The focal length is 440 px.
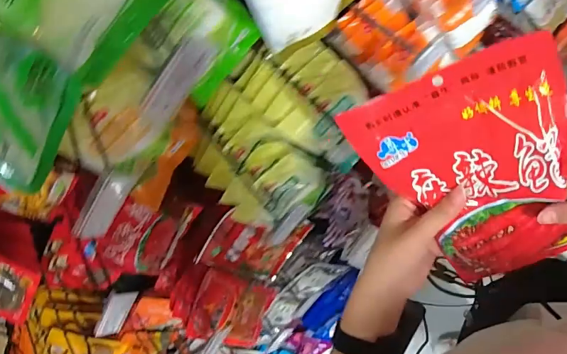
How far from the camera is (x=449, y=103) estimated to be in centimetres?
30.7

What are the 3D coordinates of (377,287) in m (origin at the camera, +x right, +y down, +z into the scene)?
(0.080, 0.099, 0.374)

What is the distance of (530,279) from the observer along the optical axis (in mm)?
486

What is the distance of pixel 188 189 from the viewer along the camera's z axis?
2.770 ft

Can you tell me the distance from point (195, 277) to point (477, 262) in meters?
0.611

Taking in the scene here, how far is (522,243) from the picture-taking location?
33.9 cm

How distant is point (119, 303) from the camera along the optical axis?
21.46 inches

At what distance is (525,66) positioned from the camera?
0.266 m

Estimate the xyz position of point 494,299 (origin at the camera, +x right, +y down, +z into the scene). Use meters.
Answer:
(0.268, 0.166, 0.510)

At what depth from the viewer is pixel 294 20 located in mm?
600

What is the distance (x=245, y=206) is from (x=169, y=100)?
368mm

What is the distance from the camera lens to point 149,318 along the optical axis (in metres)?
0.965

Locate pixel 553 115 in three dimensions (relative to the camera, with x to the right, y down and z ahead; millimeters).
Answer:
(193, -46, 271)

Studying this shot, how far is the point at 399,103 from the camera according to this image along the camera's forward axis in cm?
32.0

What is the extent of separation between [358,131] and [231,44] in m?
0.351

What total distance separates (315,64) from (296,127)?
112 mm
